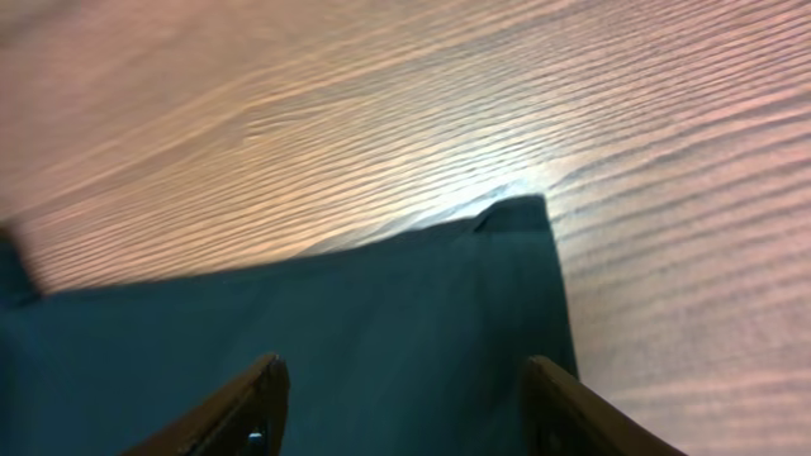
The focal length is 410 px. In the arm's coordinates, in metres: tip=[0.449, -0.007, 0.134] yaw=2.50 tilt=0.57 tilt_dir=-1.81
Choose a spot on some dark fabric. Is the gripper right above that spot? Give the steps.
Dark fabric: pixel (403, 321)
Spot straight below the gripper: (464, 311)
Offset right in the picture ≈ -0.035 m
Offset up in the picture ≈ -0.006 m
Picture right, in the arm's axes = (cos(yaw), sin(yaw)) = (cos(2.50), sin(2.50)) = (-0.801, 0.598)
Picture up, in the arm's axes = (-sin(yaw), cos(yaw)) = (-0.598, -0.801)
Move = offset right × picture right + offset up × picture up = -0.035 × (-0.801, 0.598) + (-0.006) × (-0.598, -0.801) = (0.032, -0.016) m
Target = tip + move = (0.449, -0.007) + (0.032, -0.016) = (0.481, -0.023) m
Distance to move = √(0.032² + (-0.016)²) = 0.036 m
Lined up (within 0.02 m)? 0.036 ≥ 0.02, so no
